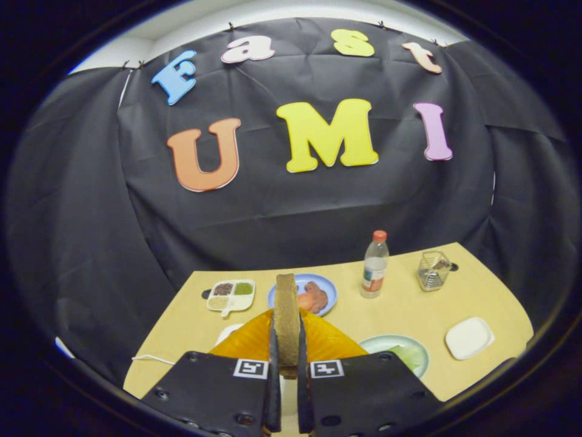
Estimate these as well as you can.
**What's the additional depth of the blue plate at (325, 284) compared with the pale green plate at (382, 342), in millimeters?**
Roughly 263 millimeters

**How far is the red-capped bottle at (375, 264) from where the picture was taken, in millimeters?**
Roughly 457 millimeters

**So how far away from us is the surface at (406, 127) in this picture, in millimeters?**
Roughly 615 millimeters

